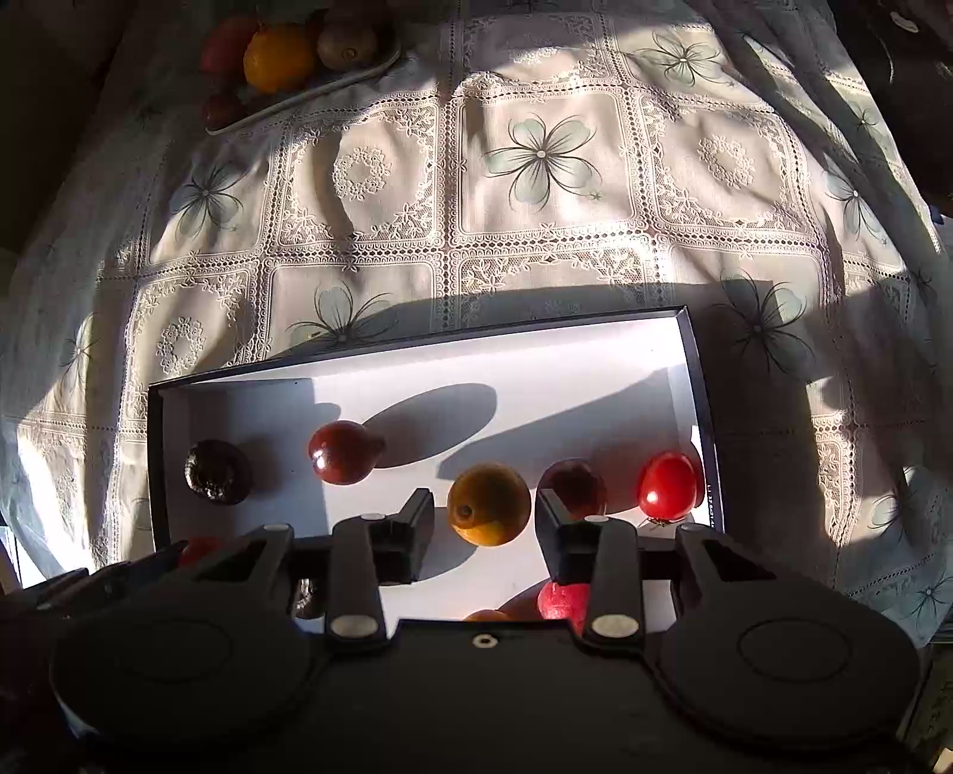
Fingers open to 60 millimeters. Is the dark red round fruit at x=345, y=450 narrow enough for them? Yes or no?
Yes.
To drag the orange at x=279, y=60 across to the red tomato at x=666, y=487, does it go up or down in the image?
Down.
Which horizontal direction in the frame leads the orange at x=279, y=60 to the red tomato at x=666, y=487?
Right.
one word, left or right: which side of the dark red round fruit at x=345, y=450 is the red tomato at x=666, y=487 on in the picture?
Right.
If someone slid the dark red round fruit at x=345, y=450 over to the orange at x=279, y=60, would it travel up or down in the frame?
Up.
